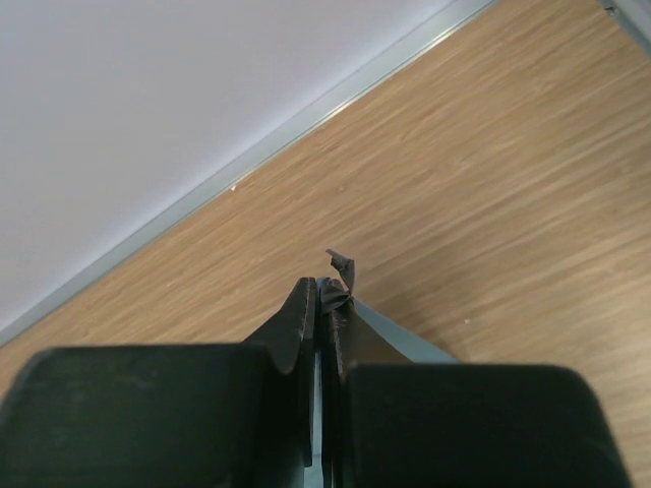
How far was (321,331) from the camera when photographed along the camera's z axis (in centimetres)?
10.1

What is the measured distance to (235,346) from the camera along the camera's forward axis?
0.04m

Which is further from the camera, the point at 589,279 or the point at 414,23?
the point at 414,23

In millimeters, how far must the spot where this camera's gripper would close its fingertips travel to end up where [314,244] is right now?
206

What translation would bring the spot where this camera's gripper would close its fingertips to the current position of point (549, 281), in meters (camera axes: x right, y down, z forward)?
(0.154, 0.007, 0.119)

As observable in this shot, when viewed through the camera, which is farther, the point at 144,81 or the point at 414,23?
the point at 414,23

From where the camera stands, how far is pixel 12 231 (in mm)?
407

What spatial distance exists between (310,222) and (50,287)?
1.268 feet

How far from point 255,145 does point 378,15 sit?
165 millimetres

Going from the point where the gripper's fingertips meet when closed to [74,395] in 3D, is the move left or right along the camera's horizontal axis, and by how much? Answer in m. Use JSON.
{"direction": "left", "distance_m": 0.018}

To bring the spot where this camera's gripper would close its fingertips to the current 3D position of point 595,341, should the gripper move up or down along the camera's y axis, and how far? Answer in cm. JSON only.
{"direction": "down", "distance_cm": 4.4}

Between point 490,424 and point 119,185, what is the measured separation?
0.44 metres

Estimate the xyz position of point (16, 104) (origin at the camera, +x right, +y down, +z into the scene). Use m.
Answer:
(-0.228, -0.102, 0.289)

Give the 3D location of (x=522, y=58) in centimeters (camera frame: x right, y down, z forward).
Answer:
(15.0, -14.2, 30.2)

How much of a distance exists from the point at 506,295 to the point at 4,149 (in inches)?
15.92

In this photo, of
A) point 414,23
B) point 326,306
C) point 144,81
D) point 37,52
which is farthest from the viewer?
point 414,23

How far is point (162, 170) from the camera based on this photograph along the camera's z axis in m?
0.41

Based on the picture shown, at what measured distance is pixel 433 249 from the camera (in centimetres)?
30.7

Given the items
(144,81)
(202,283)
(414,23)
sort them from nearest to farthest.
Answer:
(144,81)
(414,23)
(202,283)

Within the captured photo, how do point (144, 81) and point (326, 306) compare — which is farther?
point (144, 81)

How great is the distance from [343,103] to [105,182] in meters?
0.25

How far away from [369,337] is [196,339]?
0.34 m

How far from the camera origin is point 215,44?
1.004 ft

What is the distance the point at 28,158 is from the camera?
0.33 metres

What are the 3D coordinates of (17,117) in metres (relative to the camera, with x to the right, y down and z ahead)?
(-0.234, -0.095, 0.298)

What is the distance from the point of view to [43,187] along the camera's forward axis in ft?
1.21

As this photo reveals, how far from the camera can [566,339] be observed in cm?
25.8
